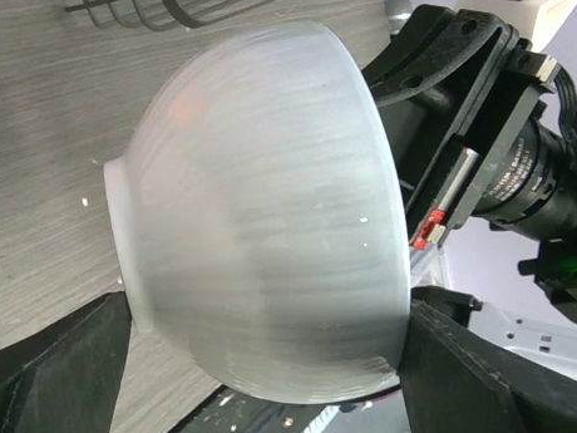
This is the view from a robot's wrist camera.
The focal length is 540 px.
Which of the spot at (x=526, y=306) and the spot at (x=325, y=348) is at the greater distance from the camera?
The spot at (x=526, y=306).
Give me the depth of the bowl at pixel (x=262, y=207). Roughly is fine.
121 millimeters.
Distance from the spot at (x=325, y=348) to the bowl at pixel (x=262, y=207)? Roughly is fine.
36 millimeters.
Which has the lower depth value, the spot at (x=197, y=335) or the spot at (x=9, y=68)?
The spot at (x=197, y=335).
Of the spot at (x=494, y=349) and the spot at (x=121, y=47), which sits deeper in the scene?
The spot at (x=121, y=47).
